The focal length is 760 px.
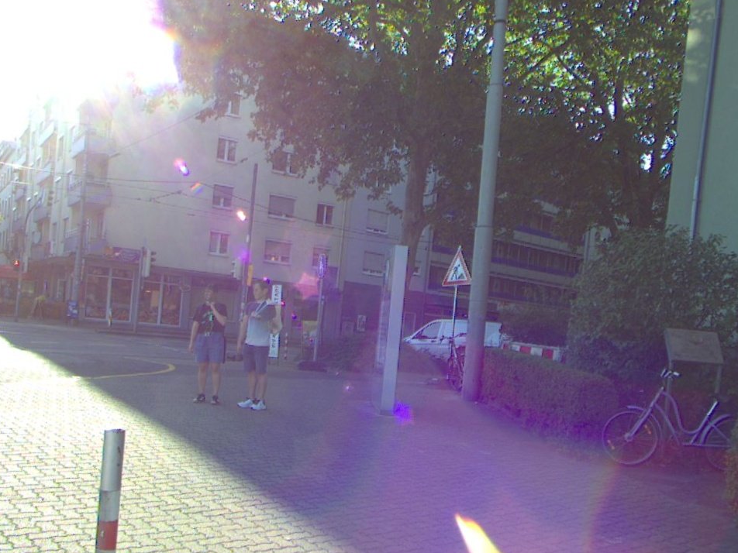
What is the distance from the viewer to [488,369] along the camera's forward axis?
13487 millimetres

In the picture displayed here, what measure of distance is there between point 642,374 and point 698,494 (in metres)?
1.83

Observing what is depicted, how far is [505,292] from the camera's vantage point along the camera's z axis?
213ft

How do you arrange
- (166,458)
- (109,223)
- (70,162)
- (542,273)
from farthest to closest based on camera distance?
(542,273) > (70,162) > (109,223) > (166,458)

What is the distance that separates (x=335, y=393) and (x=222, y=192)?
35015 millimetres

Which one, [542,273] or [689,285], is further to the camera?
[542,273]

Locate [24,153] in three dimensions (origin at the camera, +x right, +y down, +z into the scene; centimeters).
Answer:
(-2897, -986, 6386)

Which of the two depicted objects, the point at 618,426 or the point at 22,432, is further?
the point at 618,426

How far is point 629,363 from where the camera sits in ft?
32.4

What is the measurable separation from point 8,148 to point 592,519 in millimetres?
76711

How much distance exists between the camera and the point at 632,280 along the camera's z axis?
375 inches

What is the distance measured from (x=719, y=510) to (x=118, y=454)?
543 cm

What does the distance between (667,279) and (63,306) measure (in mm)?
38781

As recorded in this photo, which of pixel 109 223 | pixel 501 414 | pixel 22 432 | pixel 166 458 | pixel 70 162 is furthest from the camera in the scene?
pixel 70 162

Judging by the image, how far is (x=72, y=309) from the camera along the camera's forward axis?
39.2 m

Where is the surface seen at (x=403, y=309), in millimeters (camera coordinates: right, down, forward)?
(480, 472, 11085)

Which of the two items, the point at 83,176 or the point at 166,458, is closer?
the point at 166,458

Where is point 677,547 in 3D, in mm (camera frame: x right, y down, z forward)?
(2194, 1866, 5426)

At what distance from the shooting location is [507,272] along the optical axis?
62082 millimetres

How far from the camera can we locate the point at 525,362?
441 inches

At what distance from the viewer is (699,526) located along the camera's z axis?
616cm

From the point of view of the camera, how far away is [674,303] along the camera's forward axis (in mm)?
9406

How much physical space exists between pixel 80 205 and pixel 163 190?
479cm
